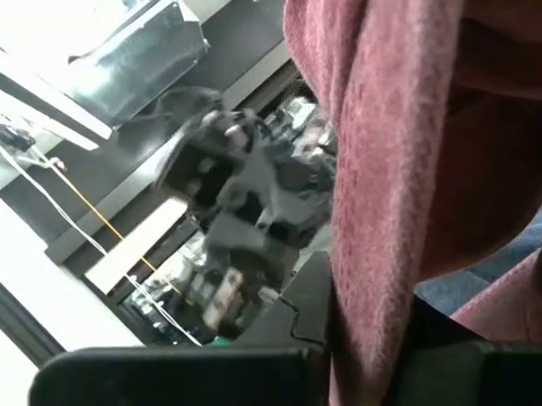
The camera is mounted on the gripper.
How much farther off is the spot at (99,32) than the spot at (344,325)? Use a full sentence. -> The range offset of the spot at (99,32) beyond the spot at (344,325) is 2.18 meters.
Say the depth of the spot at (484,188). Use a full sentence. -> Measured from the camera, the spot at (484,188) is 0.12 meters away.
Work out how far the spot at (107,24) is from the camera's viewpoint. Use a full sentence. -> The distance between the lens and the spot at (107,24) is 2.26 meters.
From where this photo was taken, how far away is the spot at (151,253)? Use a full sentence. -> The scene depth at the spot at (151,253) is 3.64 meters.
Quick one: depth of the spot at (105,213)? Use a full sentence. -> By my estimate, the spot at (105,213) is 3.41 meters from the camera.
Could you estimate how far the spot at (119,155) is from the camera? Use a full sentence. -> The distance between the lens and the spot at (119,155) is 3.39 meters.
What's the length of the vector from the spot at (344,325) to the spot at (107,24)? Use a full sentence. -> The distance of the spot at (344,325) from the spot at (107,24) is about 2.63 meters.
Tell me how far it is between the spot at (99,32) and the spot at (151,253). Use a full sentence. -> Going straight from the spot at (99,32) to the spot at (151,253) covers 2.04 meters.
